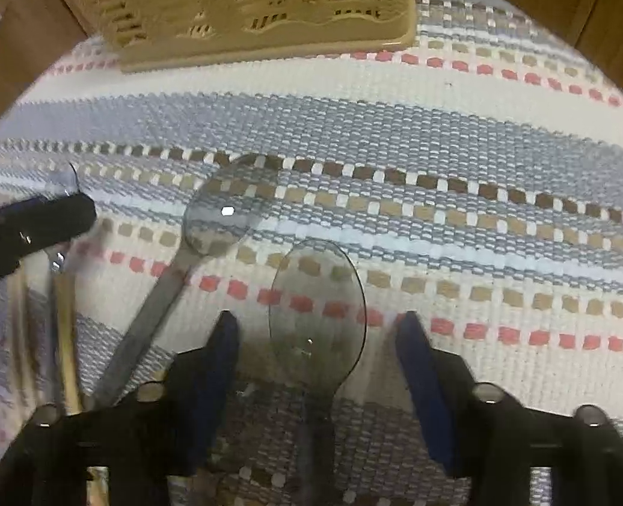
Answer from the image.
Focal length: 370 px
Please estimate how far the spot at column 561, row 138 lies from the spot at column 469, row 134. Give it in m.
0.047
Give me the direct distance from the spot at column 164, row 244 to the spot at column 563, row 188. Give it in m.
0.176
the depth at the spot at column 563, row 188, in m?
0.131
